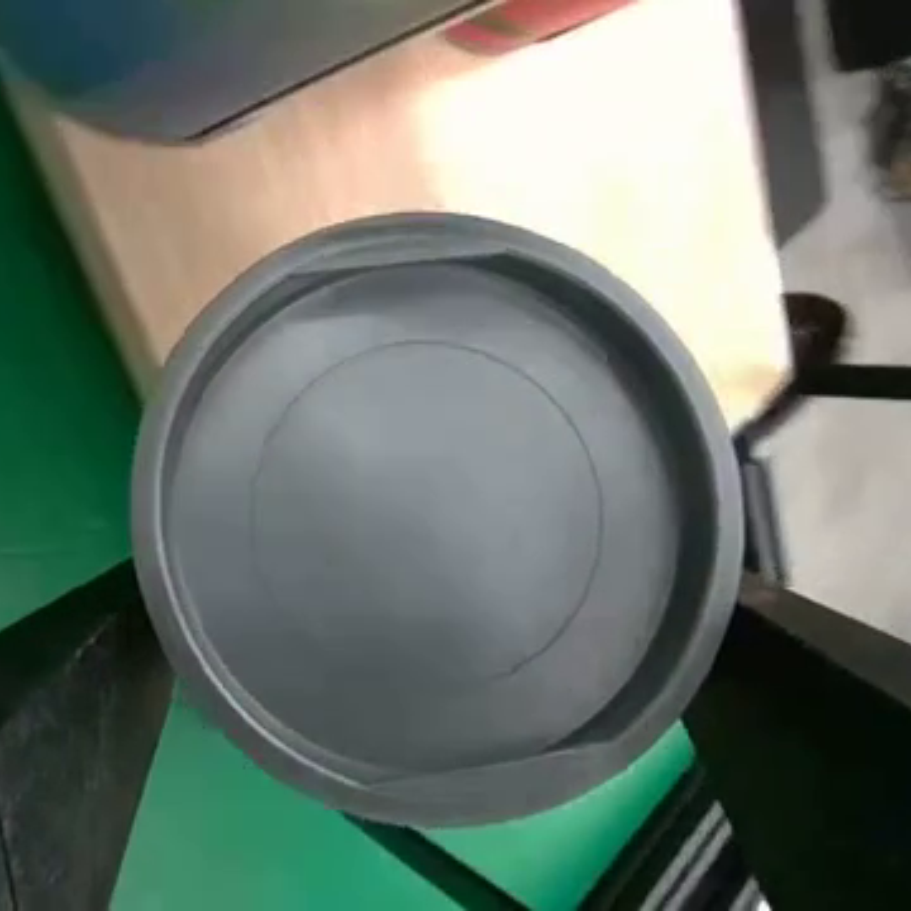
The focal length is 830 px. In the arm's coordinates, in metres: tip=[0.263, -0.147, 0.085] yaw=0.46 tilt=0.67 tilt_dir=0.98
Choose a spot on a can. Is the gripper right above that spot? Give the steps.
Can: pixel (439, 517)
Where the gripper would land: (444, 597)
Error right in the picture: about -0.013 m
Error up in the picture: about 0.013 m
Picture right, in the arm's axes = (cos(yaw), sin(yaw)) = (cos(0.46), sin(0.46)) = (0.896, 0.444)
Picture up, in the arm's axes = (-sin(yaw), cos(yaw)) = (-0.444, 0.896)
Move = error right * picture right + error up * picture up = -0.013 * (0.896, 0.444) + 0.013 * (-0.444, 0.896) = (-0.017, 0.006) m
New position = tip + move = (0.263, -0.147) + (-0.017, 0.006) = (0.246, -0.141) m
Length of the move = sqrt((-0.017)^2 + 0.006^2) = 0.018 m
Lined up (within 0.02 m)? 0.018 < 0.02, so yes
